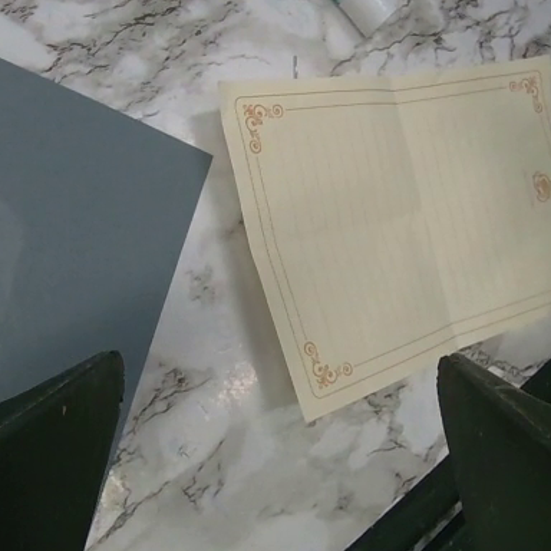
1. How far is the bare marble displaced sideways from the gripper fingers?
[A] left by 24 millimetres
[B] right by 24 millimetres
A
2. How far is the envelope displaced sideways from the gripper fingers?
[A] right by 102 millimetres
[B] left by 102 millimetres
B
3. how far ahead of the gripper tips is the envelope along its axis
[A] 52 millimetres
[B] 35 millimetres
[C] 78 millimetres
C
